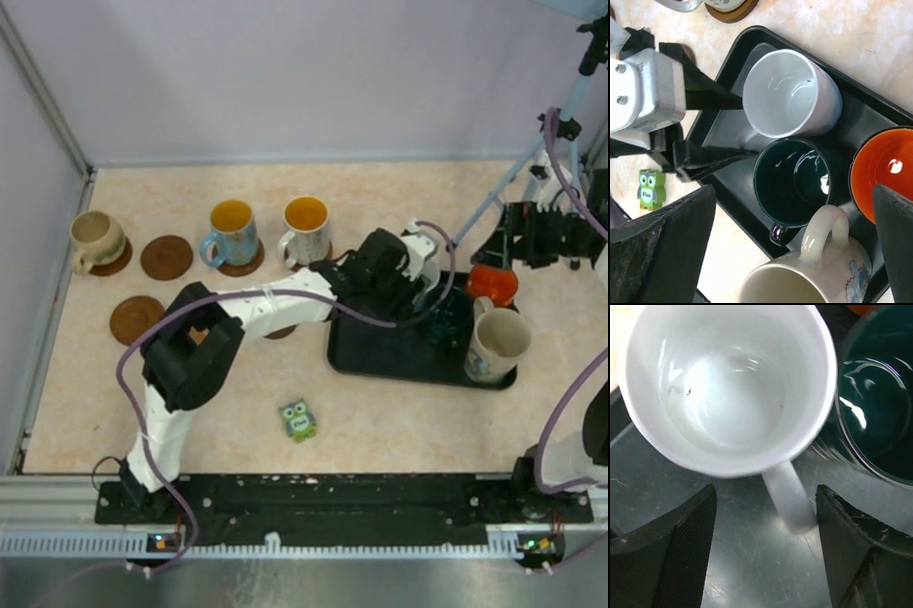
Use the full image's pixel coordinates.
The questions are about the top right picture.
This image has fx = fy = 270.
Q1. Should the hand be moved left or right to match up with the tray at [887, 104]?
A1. right

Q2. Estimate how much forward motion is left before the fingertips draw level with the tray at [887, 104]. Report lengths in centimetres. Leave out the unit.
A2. 14.3

